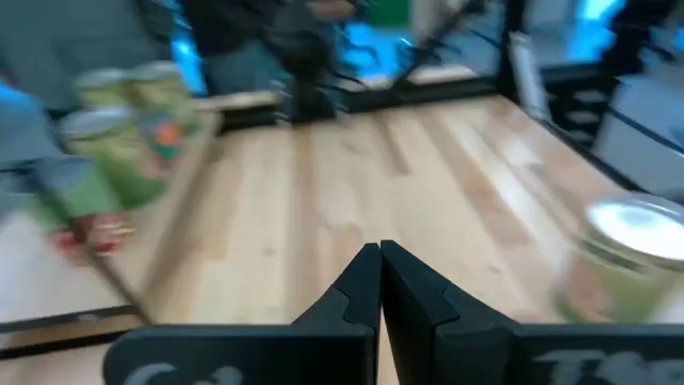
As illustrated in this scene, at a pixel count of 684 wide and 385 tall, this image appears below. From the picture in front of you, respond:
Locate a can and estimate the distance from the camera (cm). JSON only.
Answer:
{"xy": [625, 261], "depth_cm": 23.0}

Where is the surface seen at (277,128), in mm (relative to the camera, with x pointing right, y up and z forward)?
(-122, 121, 624)

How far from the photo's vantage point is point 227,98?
2.370 ft

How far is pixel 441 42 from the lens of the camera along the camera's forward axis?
59.3 cm

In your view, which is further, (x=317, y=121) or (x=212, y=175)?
(x=317, y=121)

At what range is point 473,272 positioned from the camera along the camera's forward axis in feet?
1.11

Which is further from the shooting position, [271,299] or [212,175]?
[212,175]

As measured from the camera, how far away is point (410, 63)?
0.62 m

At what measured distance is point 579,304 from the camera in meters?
0.27

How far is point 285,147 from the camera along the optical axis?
570 mm

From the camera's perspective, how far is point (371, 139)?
56.5cm

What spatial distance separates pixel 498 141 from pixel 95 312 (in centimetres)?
53.4

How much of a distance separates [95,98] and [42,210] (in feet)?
0.70

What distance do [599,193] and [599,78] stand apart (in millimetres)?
369

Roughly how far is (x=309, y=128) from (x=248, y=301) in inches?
14.06

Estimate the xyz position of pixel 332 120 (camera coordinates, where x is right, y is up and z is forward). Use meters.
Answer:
(-0.023, 0.138, 0.633)

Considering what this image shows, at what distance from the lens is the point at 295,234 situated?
15.77 inches
